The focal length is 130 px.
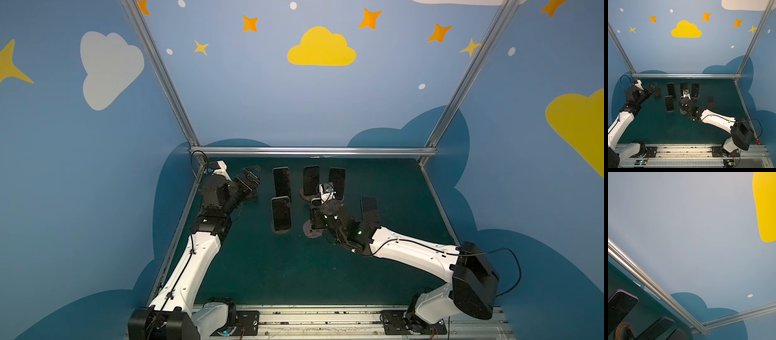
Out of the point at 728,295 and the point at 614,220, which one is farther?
the point at 728,295

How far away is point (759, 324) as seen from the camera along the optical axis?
0.841 meters

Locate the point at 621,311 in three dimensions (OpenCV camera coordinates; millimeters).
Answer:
(-165, 124, 267)

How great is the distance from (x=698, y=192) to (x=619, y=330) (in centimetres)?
43.9

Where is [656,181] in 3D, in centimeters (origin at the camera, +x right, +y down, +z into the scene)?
(-9.5, -17.6, 35.9)

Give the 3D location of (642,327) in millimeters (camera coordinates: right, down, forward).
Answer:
(-187, 262, 451)

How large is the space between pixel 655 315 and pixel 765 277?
52.0 centimetres

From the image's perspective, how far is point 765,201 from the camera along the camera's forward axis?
1.544ft

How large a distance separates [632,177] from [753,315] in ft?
2.933

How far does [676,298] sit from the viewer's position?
2.243ft

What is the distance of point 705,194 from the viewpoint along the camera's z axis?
0.413 meters

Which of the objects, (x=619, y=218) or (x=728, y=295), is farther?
(x=728, y=295)

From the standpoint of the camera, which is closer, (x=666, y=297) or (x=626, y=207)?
(x=626, y=207)

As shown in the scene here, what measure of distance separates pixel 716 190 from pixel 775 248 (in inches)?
12.93

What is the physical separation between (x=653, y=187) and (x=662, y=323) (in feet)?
1.104

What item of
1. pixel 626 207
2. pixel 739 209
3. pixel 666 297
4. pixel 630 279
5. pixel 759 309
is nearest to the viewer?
pixel 626 207

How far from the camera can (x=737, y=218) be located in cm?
48.4

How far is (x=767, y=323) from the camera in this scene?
0.835 metres

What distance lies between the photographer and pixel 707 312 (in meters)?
0.829

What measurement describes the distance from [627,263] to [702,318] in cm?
64.6

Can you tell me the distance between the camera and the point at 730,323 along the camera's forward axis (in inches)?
34.83

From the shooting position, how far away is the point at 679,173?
36.6cm

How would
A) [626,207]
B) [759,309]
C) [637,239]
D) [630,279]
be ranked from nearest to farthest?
1. [626,207]
2. [637,239]
3. [630,279]
4. [759,309]
